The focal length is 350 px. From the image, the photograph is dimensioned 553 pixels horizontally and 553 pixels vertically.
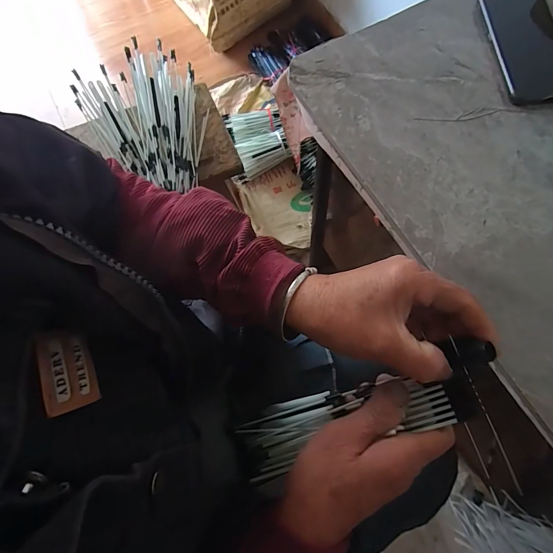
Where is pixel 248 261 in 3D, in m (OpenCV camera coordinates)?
(-0.019, -0.011, 0.242)

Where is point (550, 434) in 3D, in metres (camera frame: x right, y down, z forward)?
(0.219, 0.125, 0.276)

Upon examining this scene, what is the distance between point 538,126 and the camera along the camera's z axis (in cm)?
35.9

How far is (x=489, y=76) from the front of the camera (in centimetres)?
38.1

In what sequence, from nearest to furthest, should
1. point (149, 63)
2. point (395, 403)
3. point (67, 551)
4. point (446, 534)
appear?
point (67, 551)
point (395, 403)
point (149, 63)
point (446, 534)

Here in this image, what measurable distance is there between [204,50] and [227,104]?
31.3 cm

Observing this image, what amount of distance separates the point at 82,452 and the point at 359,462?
155 mm

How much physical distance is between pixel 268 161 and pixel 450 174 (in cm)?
90.1

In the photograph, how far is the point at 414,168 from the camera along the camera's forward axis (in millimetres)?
352

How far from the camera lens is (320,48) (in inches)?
16.08

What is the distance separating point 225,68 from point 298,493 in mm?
1539

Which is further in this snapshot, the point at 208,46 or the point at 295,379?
the point at 208,46

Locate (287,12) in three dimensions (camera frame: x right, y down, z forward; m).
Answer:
(0.052, -1.142, 1.480)

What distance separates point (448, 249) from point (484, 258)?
33mm

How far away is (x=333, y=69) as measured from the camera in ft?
1.302

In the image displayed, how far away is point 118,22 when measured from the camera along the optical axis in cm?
154.5

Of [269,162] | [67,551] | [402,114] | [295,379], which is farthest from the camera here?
[269,162]

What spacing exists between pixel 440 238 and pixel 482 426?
88.9 centimetres

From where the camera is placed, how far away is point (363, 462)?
22.0 centimetres

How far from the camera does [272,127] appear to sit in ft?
3.956

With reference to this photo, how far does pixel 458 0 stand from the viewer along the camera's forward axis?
0.416 meters

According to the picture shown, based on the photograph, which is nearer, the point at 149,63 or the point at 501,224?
the point at 501,224

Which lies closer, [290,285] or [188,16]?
[290,285]
